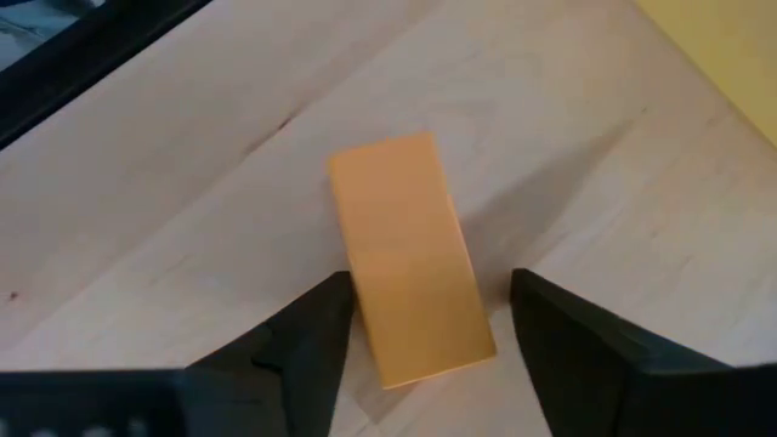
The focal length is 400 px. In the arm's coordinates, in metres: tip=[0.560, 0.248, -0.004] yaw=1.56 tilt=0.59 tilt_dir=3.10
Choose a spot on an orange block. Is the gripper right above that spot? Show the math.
Orange block: at (408, 254)
Where the gripper would land: (433, 286)
Offset right in the picture ≈ -0.008 m
Offset up in the picture ≈ 0.007 m
Picture right, in the arm's axes = (cos(yaw), sin(yaw)) = (cos(1.56), sin(1.56)) = (0.011, 1.000)
Picture up, in the arm's axes = (-sin(yaw), cos(yaw)) = (-1.000, 0.011)
Move = offset right · picture right + offset up · picture up = -0.008 · (0.011, 1.000) + 0.007 · (-1.000, 0.011) = (-0.007, -0.008) m
New position = tip + move = (0.560, 0.248) + (-0.007, -0.008) = (0.553, 0.240) m
Distance to move = √((-0.007)² + (-0.008)²) = 0.011 m
Lined up (within 0.02 m)? 0.011 < 0.02, so yes
